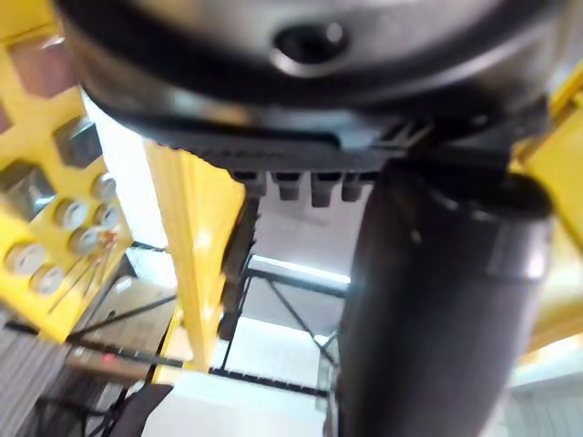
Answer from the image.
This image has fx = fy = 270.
- Quick one: how much further out is the point at (7, 399) than the point at (198, 155)?
- The extra depth of the point at (7, 399) over the point at (198, 155) is 37 in.
- Guess how far the point at (372, 107) is from the lens.
- By my estimate, the point at (372, 107) is 2 in from the camera.
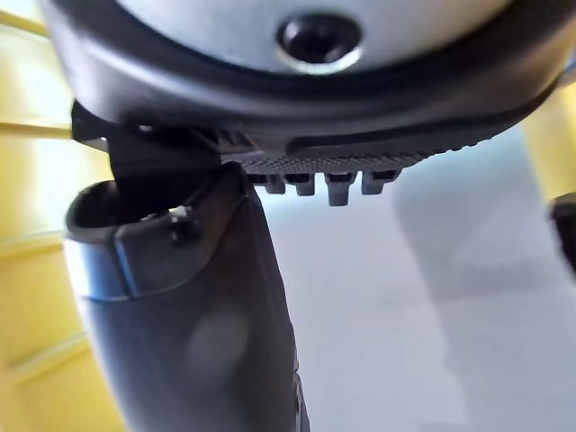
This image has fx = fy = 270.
- Guess how far the point at (378, 166) is from the lens.
- By my estimate, the point at (378, 166) is 3 in from the camera.
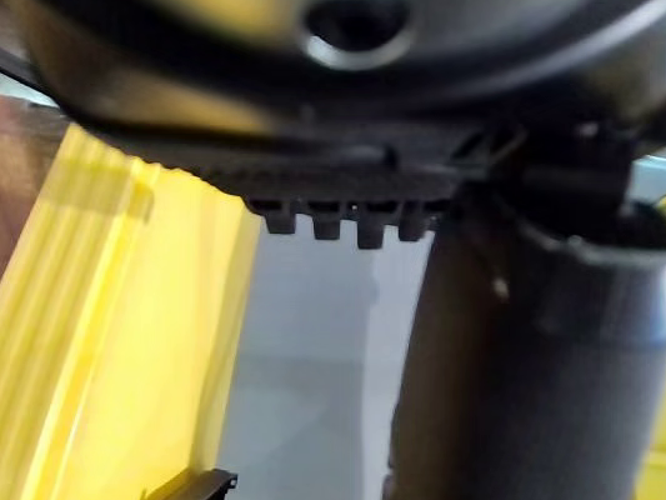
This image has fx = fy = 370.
- Guess how far the point at (427, 460) is from the lens.
- By my estimate, the point at (427, 460) is 2 in from the camera.
